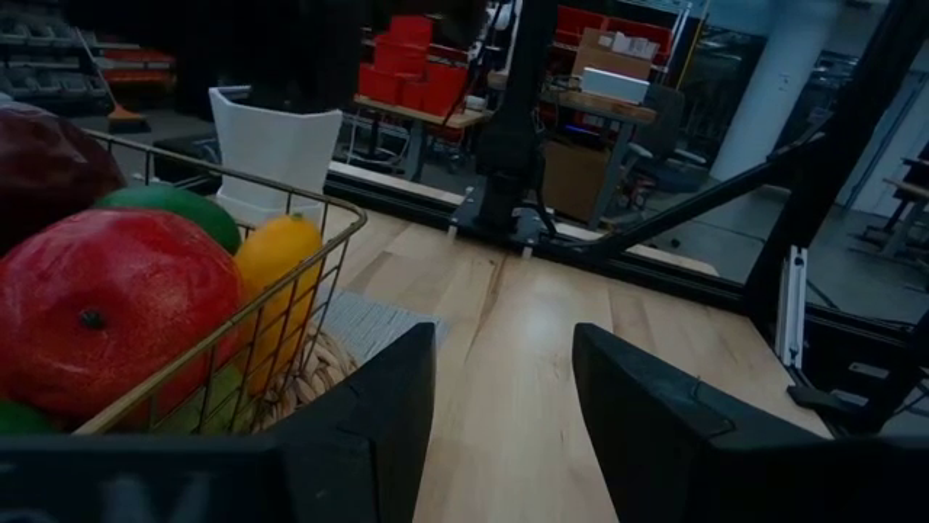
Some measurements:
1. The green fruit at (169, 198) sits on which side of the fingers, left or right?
For the green fruit at (169, 198), it's left.
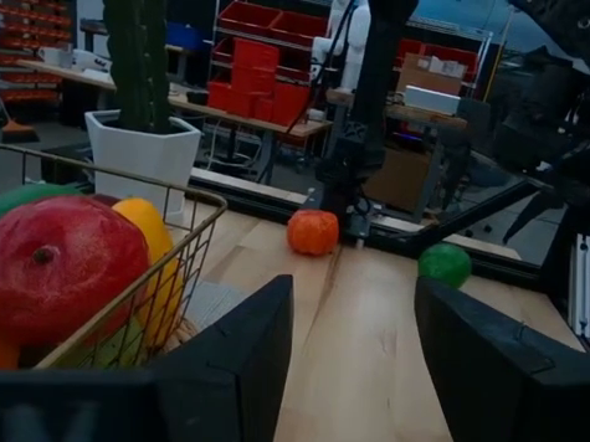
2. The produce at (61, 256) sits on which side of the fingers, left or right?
For the produce at (61, 256), it's left.
